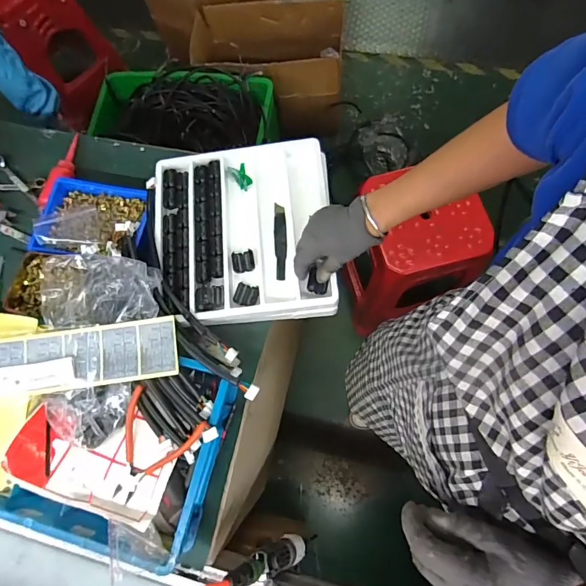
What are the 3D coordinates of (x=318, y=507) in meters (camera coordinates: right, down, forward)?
(0.084, 0.692, 1.266)

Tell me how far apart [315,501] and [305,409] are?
0.291m

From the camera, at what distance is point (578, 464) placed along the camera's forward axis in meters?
0.228

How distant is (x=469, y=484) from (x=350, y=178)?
1375 millimetres

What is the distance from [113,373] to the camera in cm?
56.5

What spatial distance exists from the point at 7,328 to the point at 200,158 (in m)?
0.408

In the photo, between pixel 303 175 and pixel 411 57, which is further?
pixel 411 57

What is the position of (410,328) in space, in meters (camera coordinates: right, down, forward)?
(0.161, 0.049, 0.539)

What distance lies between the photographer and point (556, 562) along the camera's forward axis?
317 millimetres

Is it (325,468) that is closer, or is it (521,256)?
(521,256)

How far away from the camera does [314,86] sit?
1.434m

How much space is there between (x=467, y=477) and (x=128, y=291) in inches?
19.85

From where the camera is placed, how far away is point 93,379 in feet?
1.843

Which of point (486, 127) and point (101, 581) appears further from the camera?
point (101, 581)

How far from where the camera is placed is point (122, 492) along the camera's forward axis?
21.01 inches

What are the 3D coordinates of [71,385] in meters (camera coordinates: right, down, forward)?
(-0.315, 0.131, 0.558)

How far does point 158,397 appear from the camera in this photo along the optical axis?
1.868ft

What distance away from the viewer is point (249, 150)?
2.266 feet

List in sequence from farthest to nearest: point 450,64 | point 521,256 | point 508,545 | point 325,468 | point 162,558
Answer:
point 450,64, point 325,468, point 162,558, point 508,545, point 521,256

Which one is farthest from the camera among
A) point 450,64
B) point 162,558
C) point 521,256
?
point 450,64

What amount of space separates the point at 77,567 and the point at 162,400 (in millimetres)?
320

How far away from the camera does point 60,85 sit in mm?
1569

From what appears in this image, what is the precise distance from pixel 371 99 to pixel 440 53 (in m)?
0.434
